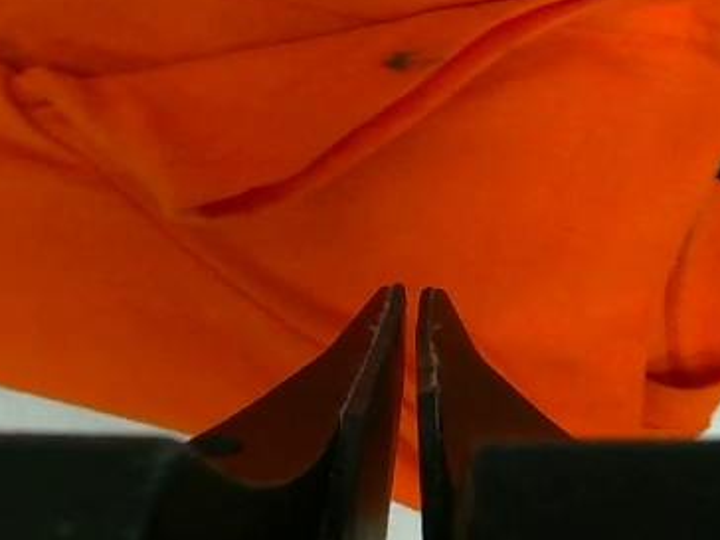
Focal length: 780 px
The 3D distance between the surface at (78,155) and the surface at (8,426) comes to 0.089 m.
The z-distance from the camera to the surface at (149,48) is 0.203 m.
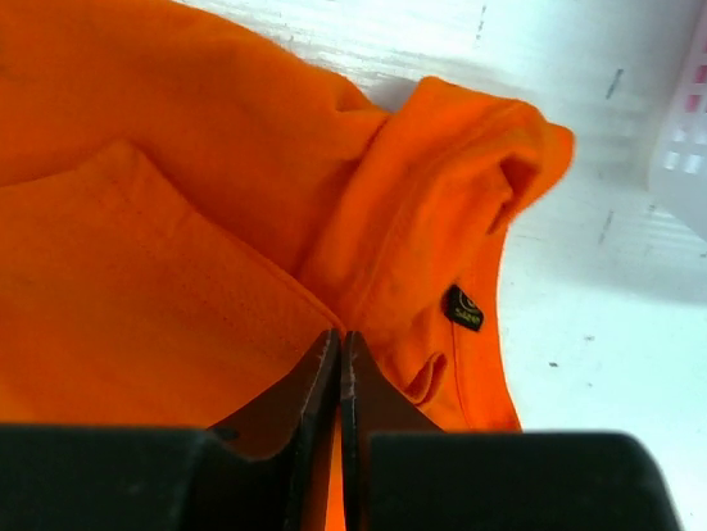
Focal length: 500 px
The 3D distance between the surface at (598,471) and the small black label at (465,308) comes to 0.175 m.
The z-distance from the camera to the small black label at (465,308) is 0.205 m.
